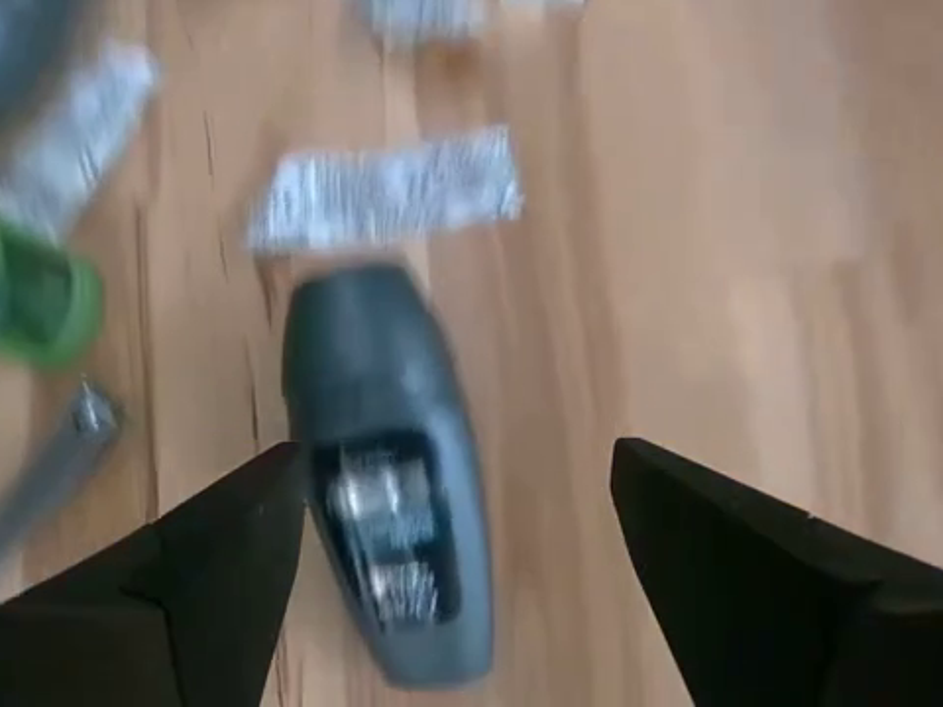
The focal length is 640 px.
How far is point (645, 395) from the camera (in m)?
0.183
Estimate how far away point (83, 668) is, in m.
0.045
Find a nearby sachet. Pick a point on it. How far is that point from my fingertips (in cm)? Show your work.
Where the fingertips would meet: at (471, 461), depth ~ 10.9 cm
Nearby sachet: at (386, 191), depth ~ 20.2 cm
Ahead = object depth - fingertip depth = 20.2 - 10.9 = 9.3 cm
Right of the fingertips ~ -1.8 cm
Down from the fingertips ~ -7.0 cm
Distance = sqrt(ahead**2 + right**2 + down**2) = sqrt(9.3**2 + (-1.8)**2 + (-7.0)**2) = 11.8 cm
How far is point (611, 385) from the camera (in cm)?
18.5
